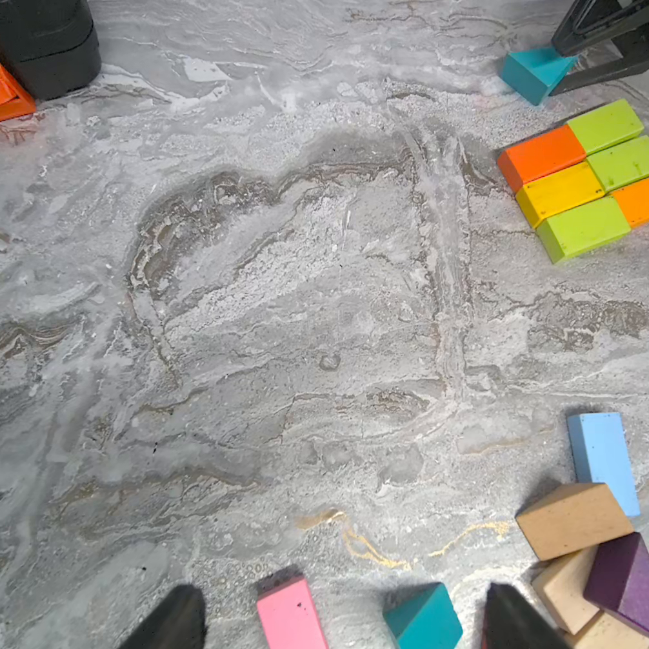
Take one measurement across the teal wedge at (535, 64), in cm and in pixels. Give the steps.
True size ≈ 3.8 cm
Opposite edges: (520, 51), (558, 84)
Apparent size = √((558 - 520)² + (84 - 51)²) = 50 px
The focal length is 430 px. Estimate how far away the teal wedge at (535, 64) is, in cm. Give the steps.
Depth = focal length × true size / apparent size = 430 × 3.8 / 50 = 32.7 cm
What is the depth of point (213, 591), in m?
0.25
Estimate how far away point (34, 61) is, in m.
0.28
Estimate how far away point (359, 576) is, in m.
0.26
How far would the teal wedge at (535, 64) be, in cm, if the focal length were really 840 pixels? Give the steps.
Depth = focal length × true size / apparent size = 840 × 3.8 / 50 = 63.8 cm
